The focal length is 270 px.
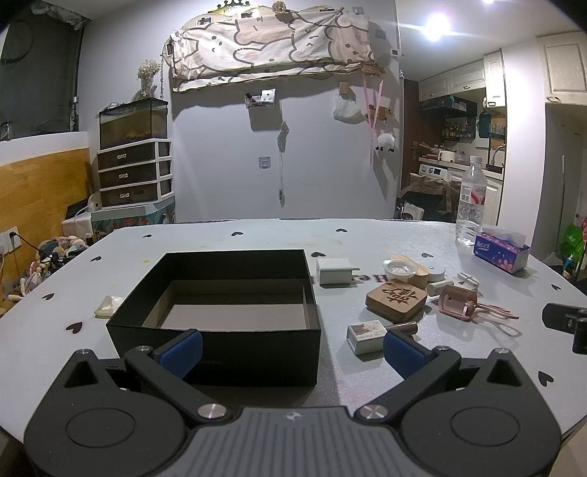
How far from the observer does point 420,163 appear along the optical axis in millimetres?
3070

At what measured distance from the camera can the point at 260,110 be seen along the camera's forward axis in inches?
45.06

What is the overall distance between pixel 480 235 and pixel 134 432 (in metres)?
0.671

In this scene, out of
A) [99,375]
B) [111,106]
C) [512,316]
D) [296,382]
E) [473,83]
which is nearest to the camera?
[99,375]

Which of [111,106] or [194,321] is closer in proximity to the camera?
[194,321]

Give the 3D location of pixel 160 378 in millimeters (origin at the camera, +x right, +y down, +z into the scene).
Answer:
(-40, 34, 72)

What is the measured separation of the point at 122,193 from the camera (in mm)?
1060

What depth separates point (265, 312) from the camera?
0.356m

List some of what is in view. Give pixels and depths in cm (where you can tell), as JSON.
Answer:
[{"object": "black box", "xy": [220, 312], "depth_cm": 35.5}, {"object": "brown tube", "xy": [404, 327]}]

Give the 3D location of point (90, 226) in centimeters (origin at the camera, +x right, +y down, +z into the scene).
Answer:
(-94.5, -18.9, 101.3)

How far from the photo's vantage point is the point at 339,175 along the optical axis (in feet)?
4.207

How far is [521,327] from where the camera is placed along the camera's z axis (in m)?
0.295

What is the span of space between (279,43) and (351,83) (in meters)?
0.402

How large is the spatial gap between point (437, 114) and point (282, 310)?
3.693 meters

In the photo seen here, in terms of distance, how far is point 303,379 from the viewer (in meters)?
0.239

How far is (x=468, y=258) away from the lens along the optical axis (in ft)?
1.740

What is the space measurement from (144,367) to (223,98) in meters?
1.368
